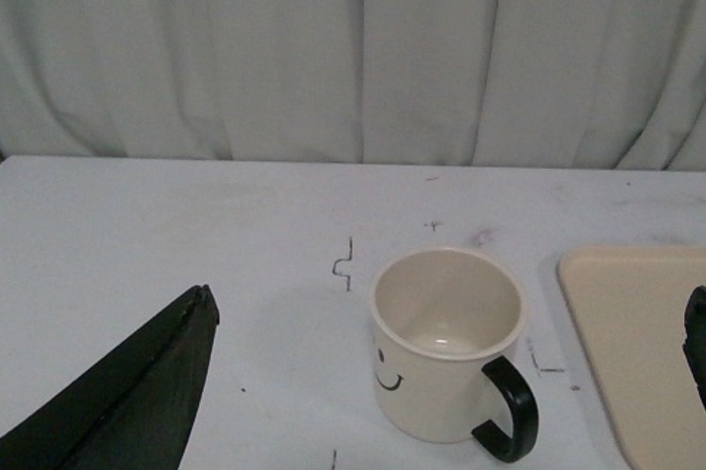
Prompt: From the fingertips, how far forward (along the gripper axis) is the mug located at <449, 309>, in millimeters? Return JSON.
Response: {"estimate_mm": 222}

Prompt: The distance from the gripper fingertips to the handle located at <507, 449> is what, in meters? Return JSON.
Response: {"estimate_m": 0.27}

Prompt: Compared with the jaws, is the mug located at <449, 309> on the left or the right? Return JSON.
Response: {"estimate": "right"}

